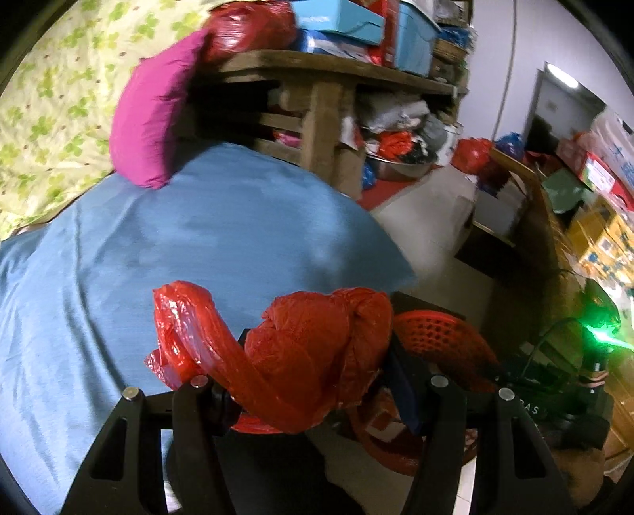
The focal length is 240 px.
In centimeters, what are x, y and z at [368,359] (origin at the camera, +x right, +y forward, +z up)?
(2.1, 9.3, -3.5)

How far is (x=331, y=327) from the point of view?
9.2cm

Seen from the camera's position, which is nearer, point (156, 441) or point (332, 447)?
point (156, 441)

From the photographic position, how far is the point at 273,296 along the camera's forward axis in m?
0.28

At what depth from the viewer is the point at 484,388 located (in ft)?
0.92

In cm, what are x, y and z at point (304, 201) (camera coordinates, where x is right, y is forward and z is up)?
(-1.9, 37.1, 11.2)

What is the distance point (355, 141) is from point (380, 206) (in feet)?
1.36

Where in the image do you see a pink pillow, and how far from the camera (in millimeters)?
(155, 118), 337 millimeters

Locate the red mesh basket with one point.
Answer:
[436, 337]

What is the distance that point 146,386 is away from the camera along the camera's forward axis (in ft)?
0.61

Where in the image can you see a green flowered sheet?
(52, 99)

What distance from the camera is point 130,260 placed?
0.941 ft

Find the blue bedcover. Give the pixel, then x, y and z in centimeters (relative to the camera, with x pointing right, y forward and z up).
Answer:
(178, 258), at (-18.7, 29.3, 2.0)

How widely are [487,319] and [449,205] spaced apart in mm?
771

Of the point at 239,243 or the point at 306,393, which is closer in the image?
the point at 306,393

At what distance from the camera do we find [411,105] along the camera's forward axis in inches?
36.92

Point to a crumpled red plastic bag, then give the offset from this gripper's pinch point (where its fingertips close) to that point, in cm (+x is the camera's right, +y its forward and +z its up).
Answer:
[300,352], offset (-0.5, -4.7, 0.7)

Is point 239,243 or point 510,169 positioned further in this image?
point 510,169

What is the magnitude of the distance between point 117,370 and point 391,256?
38.9 centimetres

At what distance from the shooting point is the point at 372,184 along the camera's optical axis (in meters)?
1.15

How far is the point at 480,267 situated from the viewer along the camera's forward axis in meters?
0.85

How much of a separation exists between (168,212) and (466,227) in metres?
1.12
